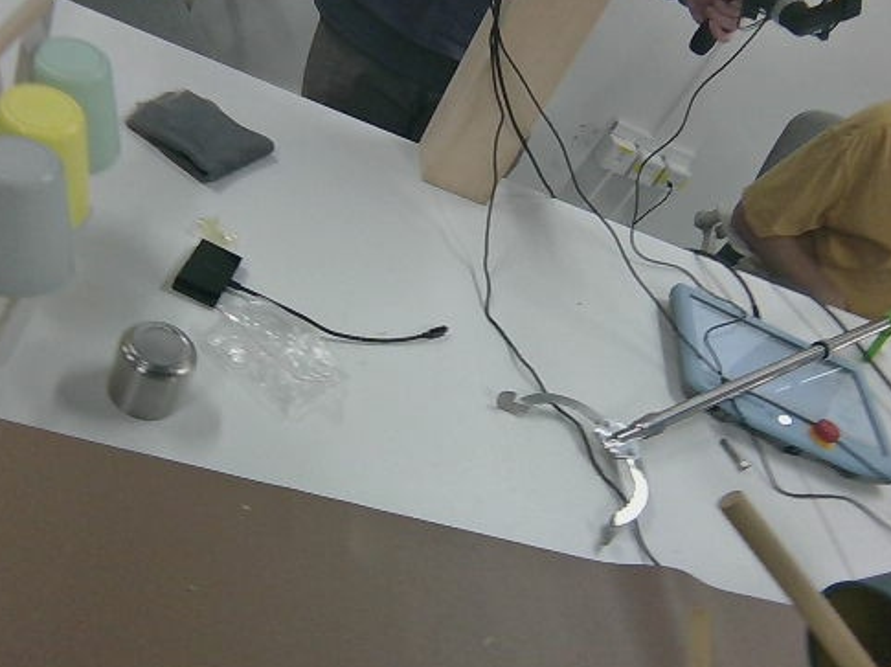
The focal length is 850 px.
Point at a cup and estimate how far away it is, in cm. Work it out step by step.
Position in the image: (13, 199)
Edges: (15, 136), (15, 296)
Size in the image = 296 - 136 = 160 px
Physical size ~ 10.4 cm
Depth = focal length * physical size / size in the image = 850 * 10.4 / 160 = 55.2 cm
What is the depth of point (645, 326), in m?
1.088
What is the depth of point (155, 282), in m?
0.750
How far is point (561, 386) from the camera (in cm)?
91.5
